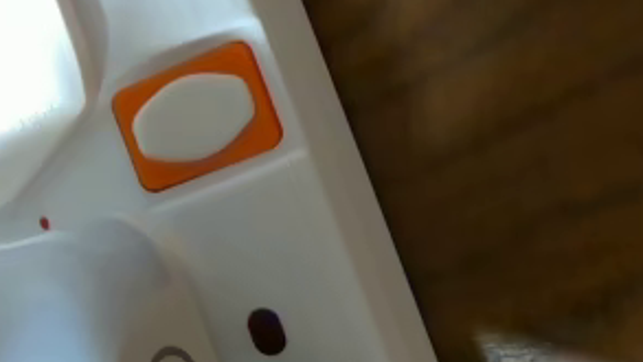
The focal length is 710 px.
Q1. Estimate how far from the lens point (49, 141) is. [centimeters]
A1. 10.4 centimeters.

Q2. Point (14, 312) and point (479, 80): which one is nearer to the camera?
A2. Point (14, 312).

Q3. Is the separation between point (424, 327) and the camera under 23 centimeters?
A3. Yes.

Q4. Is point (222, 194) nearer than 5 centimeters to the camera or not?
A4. No.

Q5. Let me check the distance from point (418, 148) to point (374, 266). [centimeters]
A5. 2.0 centimeters.

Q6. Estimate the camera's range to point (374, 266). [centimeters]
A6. 10.4 centimeters.

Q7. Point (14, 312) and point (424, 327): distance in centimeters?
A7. 6.2 centimeters.

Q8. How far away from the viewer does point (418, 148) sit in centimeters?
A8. 11.0 centimeters.

